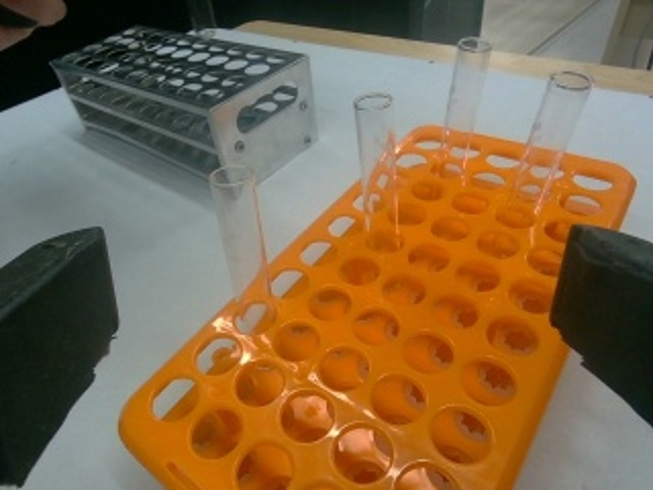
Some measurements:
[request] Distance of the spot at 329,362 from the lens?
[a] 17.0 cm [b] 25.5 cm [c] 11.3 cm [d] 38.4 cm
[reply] a
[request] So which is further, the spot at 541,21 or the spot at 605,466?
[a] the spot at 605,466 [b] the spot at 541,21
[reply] b
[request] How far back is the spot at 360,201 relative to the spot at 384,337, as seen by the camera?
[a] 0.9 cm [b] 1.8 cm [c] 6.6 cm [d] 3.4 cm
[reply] c
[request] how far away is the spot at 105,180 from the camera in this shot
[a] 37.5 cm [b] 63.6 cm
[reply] a
